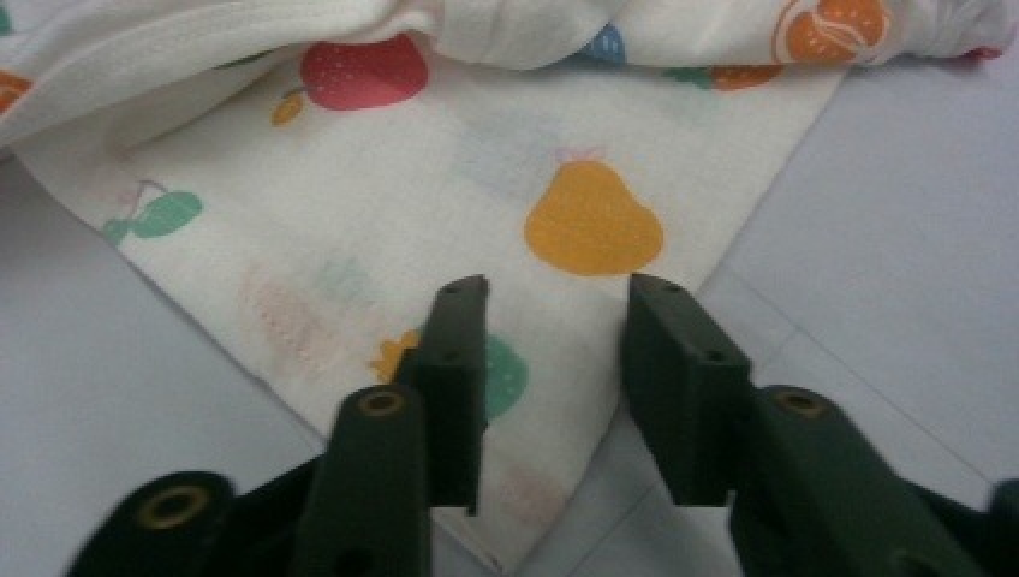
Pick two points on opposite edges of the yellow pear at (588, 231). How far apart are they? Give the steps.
Actual size ≈ 2.7 cm
Opposite edges: (554, 266), (629, 191)
Size in pixels = √((629 - 554)² + (266 - 191)²) = 106 px
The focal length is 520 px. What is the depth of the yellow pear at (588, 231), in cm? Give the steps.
Distance from the camera = focal length · actual size / size in pixels = 520 · 2.7 / 106 = 13.2 cm
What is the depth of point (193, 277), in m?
0.126
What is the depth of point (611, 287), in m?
0.119
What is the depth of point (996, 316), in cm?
11.2
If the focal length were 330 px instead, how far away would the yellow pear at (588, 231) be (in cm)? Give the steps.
Distance from the camera = focal length · actual size / size in pixels = 330 · 2.7 / 106 = 8.4 cm
